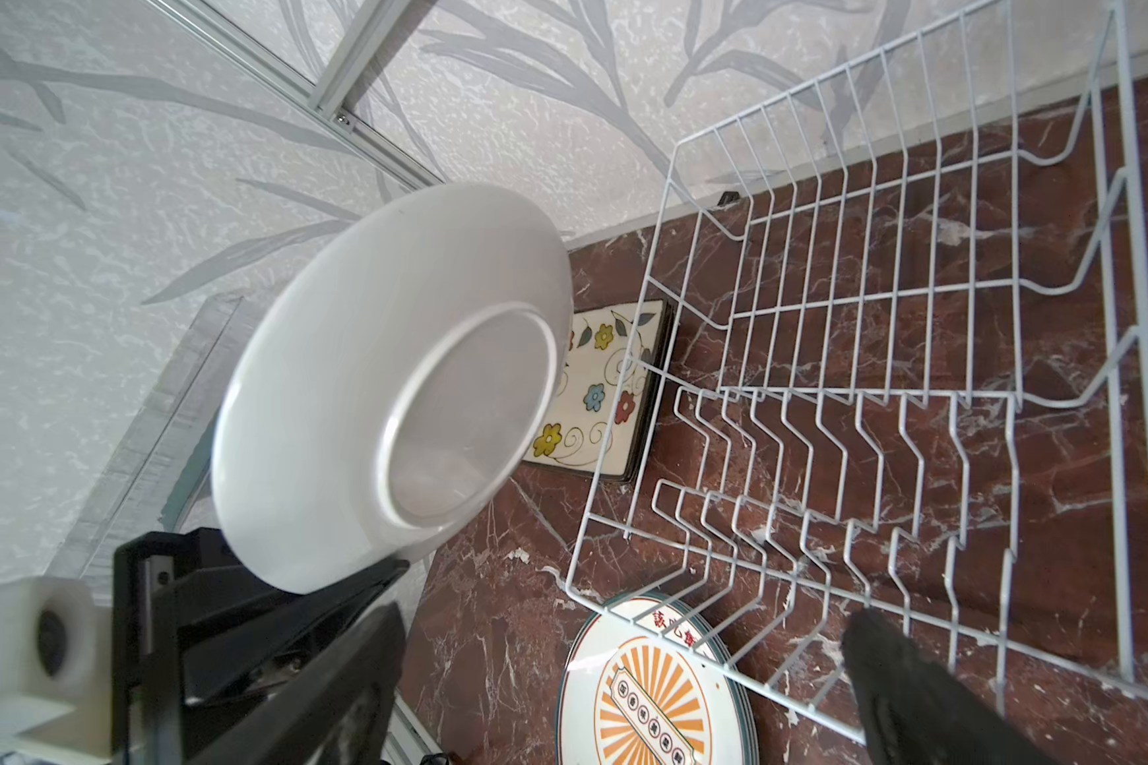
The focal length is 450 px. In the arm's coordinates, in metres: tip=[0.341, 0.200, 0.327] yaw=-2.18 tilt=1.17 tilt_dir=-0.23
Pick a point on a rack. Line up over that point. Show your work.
Rack: pixel (855, 392)
Where the gripper would land: (923, 651)
Gap right in the image ≈ 0.012 m, ignoring height (the point only appears left of the landing spot because of the viewpoint)
Gap up in the image ≈ 0.172 m
Image right, in the arm's axes = (cos(yaw), sin(yaw)) = (cos(-2.18), sin(-2.18)) = (-0.572, -0.820)
Image up, in the arm's axes = (-sin(yaw), cos(yaw)) = (0.820, -0.572)
Move = gap right × image right + gap up × image up = 0.012 × (-0.572, -0.820) + 0.172 × (0.820, -0.572) = (0.134, -0.108) m
Goal = tip + move = (0.341, 0.200) + (0.134, -0.108) = (0.475, 0.092) m
Length of the move = √(0.134² + (-0.108)²) = 0.172 m
Lined up to begin with (within 0.02 m)? 0.172 ≥ 0.02, so no
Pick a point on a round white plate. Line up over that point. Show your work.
Round white plate: pixel (648, 708)
Where the gripper would land: (923, 651)
Gap right in the image ≈ -0.220 m
Gap up in the image ≈ -0.035 m
Image right, in the arm's axes = (cos(yaw), sin(yaw)) = (cos(-2.18), sin(-2.18)) = (-0.572, -0.820)
Image up, in the arm's axes = (-sin(yaw), cos(yaw)) = (0.820, -0.572)
Move = gap right × image right + gap up × image up = -0.220 × (-0.572, -0.820) + (-0.035) × (0.820, -0.572) = (0.097, 0.200) m
Goal = tip + move = (0.341, 0.200) + (0.097, 0.200) = (0.438, 0.400) m
Length of the move = √(0.097² + 0.200²) = 0.222 m
Lined up to begin with (within 0.02 m)? 0.222 ≥ 0.02, so no
